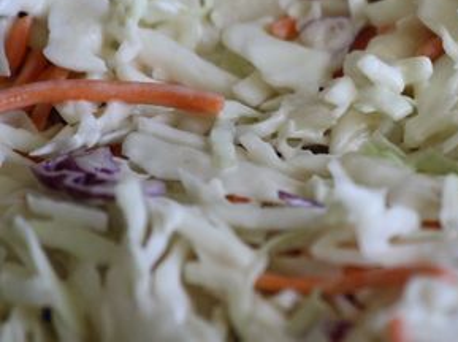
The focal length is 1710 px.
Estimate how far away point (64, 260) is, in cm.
31.9
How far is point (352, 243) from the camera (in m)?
0.30
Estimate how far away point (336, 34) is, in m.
0.38
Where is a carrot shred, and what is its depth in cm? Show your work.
Position in the image: (346, 281)
Endpoints: (255, 287), (446, 273)
Apparent span = √((446 - 255)² + (287 - 273)²) = 192 px
Actual span ≈ 3.3 cm
Distance from the camera = focal length × actual span / apparent span = 1710 × 3.3 / 192 = 29.4 cm
